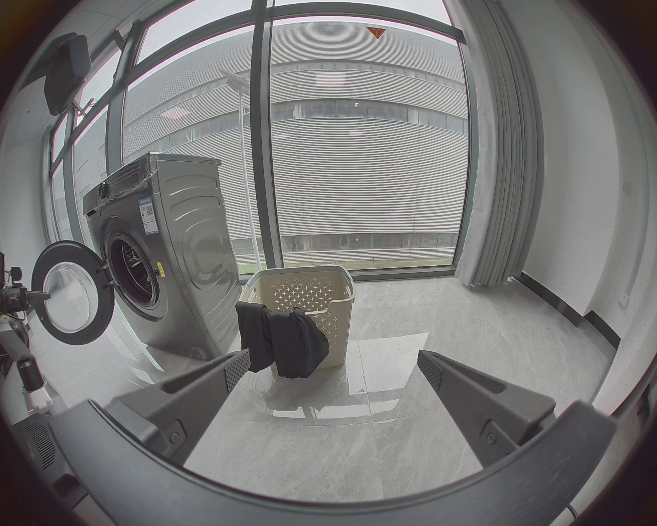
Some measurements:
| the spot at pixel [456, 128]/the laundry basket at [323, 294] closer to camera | the laundry basket at [323, 294] |
